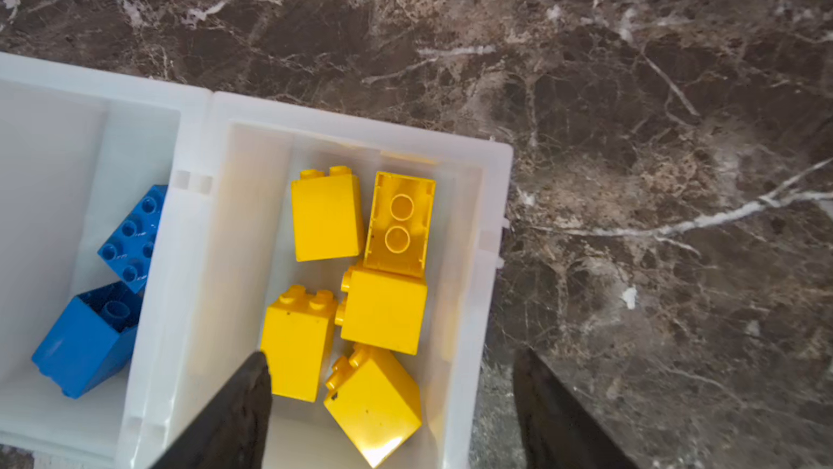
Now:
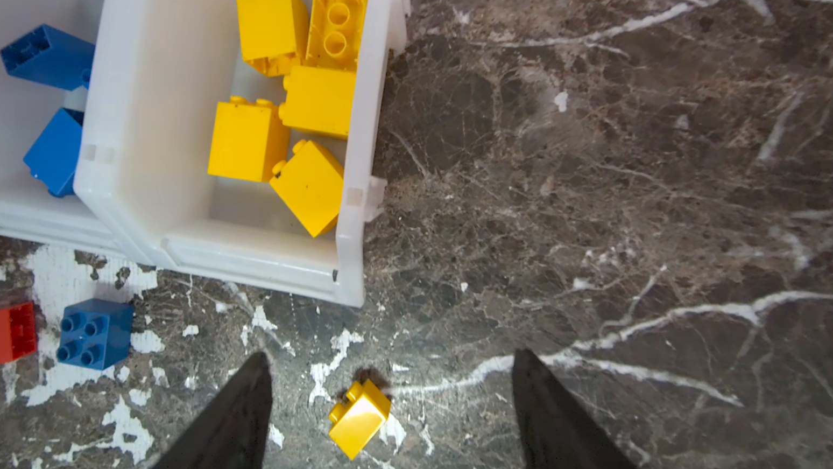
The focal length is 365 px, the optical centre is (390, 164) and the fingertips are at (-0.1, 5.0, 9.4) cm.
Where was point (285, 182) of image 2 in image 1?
[342, 405]
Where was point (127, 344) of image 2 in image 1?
out of view
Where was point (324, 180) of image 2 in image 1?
[386, 404]
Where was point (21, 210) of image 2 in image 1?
[29, 430]
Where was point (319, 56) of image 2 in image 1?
[380, 253]
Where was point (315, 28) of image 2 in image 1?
[376, 222]
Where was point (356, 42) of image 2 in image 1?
[421, 239]
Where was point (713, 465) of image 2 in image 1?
out of view
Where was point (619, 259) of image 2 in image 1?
out of view
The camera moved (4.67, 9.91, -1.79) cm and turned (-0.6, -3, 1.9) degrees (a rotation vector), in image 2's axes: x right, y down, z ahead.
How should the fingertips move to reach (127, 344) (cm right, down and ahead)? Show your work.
Same point in image 1: out of view, so can't triangulate
Depth by eye: about 23.5 cm
Right of the camera: about -17.0 cm
Down from the camera: about 10.9 cm
Offset = (right, down, depth) - fingertips = (-17.0, 10.9, 23.5) - (-0.1, 5.0, 9.4) = (-16.9, 5.9, 14.1) cm
Between the fingers? no
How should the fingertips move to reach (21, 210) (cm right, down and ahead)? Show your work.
Same point in image 1: (29, 430)
Lens distortion: small
Without the rotation = (29, 430) rotated by (0.6, 3, -1.9) degrees = (76, 423)
Disparity in y = 423 - 210 = 213 px
Pixels from centre = 423 - 164 = 259 px
Depth = (focal length * move down - pixels from centre * move ahead) / disparity = (365 * 9.91 - 259 * (-1.79)) / 213 = (3617.15 - (-463.61)) / 213 = 4080.76 / 213 = 19.2 cm
Right of the camera: about -19.6 cm
Down from the camera: about 2.3 cm
Offset = (right, down, depth) - fingertips = (-19.6, 2.3, 19.2) - (-0.1, 5.0, 9.4) = (-19.5, -2.7, 9.8) cm
Between the fingers? no
